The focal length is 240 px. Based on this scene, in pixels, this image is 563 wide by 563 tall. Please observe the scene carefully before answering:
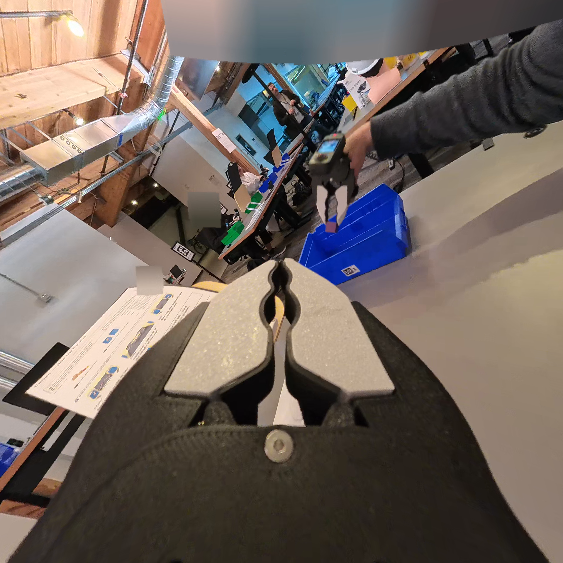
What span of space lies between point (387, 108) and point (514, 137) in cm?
118.8

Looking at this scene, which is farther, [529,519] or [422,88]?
[422,88]

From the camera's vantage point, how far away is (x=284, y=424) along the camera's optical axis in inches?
19.98

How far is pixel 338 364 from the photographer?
0.070 meters

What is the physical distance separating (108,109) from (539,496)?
595.9cm

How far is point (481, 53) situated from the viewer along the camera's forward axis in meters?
2.142

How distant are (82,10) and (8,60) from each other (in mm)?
986

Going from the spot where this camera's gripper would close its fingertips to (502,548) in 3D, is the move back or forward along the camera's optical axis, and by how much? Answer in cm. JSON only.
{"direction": "back", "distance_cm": 10.5}

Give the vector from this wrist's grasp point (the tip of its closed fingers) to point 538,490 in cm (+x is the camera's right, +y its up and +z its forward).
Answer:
(25.1, -21.4, 8.8)

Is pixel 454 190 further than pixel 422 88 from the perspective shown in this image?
No

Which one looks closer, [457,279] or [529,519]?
[529,519]

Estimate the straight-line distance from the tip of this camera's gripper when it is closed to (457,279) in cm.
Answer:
42.3

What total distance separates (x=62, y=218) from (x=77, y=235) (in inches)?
13.80

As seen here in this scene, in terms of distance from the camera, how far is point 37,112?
2552 millimetres

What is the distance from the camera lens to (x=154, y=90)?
11.707 feet

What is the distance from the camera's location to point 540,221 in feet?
1.250

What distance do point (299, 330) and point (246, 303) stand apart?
0.083 feet

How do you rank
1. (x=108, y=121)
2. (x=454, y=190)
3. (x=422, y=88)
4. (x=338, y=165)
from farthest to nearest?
(x=108, y=121) > (x=422, y=88) > (x=454, y=190) > (x=338, y=165)

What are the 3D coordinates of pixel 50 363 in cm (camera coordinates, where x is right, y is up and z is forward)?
(-123.6, -43.9, 126.5)

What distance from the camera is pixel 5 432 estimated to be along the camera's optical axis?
2453 millimetres

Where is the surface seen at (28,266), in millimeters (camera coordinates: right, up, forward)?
(-3693, 216, 3453)

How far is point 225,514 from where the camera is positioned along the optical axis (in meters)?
0.040

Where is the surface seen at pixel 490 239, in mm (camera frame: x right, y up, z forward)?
(376, 75, 425)

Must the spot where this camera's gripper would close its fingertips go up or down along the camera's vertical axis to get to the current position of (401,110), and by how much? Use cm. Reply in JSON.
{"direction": "up", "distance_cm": 30.2}

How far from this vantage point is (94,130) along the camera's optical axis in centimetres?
305.4

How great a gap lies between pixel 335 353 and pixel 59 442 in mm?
1652

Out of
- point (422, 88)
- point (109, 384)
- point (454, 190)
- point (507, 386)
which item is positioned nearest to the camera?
point (507, 386)
